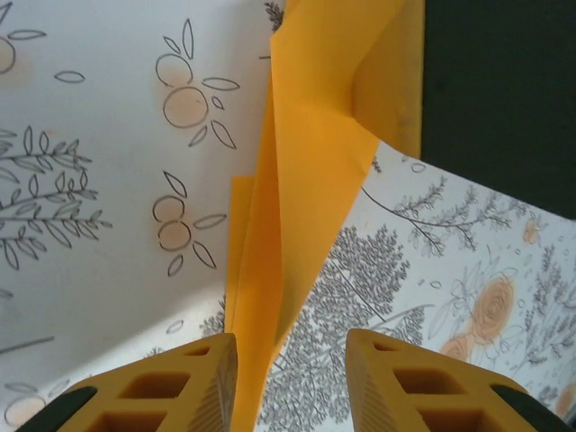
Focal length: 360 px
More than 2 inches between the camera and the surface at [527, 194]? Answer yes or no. Yes.
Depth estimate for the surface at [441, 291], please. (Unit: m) 0.173 meters from the camera.
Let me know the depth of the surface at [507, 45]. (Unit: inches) Close to 2.6 inches.
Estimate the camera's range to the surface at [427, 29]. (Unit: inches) That's 2.9 inches.
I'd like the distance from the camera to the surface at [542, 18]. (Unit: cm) Approximately 6.1 centimeters.
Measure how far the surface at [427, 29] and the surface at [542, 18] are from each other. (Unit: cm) I get 2.0 centimeters.
